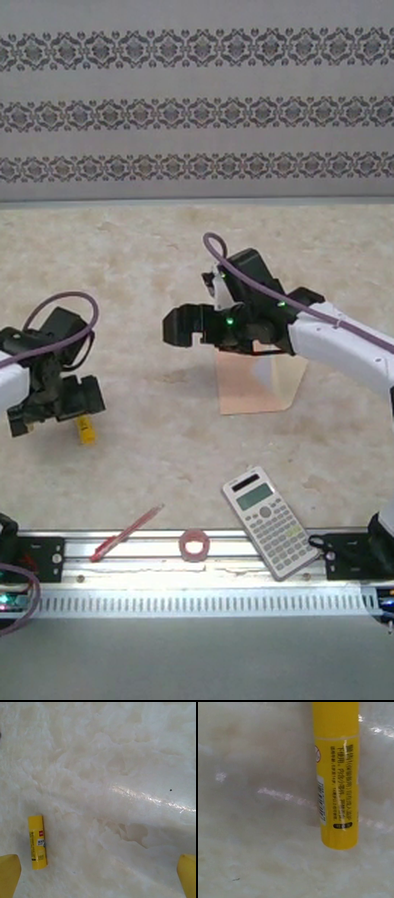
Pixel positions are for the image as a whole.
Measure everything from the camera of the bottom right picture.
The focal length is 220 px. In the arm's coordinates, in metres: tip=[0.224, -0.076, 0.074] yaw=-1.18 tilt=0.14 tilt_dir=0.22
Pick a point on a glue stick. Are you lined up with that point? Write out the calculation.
Glue stick: pixel (336, 769)
Where the gripper would land: (291, 791)
Error right in the picture ≈ 0.024 m
Error up in the picture ≈ 0.025 m
Picture right, in the arm's axes = (cos(yaw), sin(yaw)) = (cos(-1.18), sin(-1.18)) = (0.381, -0.925)
Picture up, in the arm's axes = (-sin(yaw), cos(yaw)) = (0.925, 0.381)
Move = error right · picture right + error up · picture up = 0.024 · (0.381, -0.925) + 0.025 · (0.925, 0.381) = (0.032, -0.013) m
Goal = tip + move = (0.224, -0.076) + (0.032, -0.013) = (0.256, -0.089) m
Length of the move = √(0.032² + (-0.013)²) = 0.035 m
Lined up (within 0.02 m)? 0.035 ≥ 0.02, so no
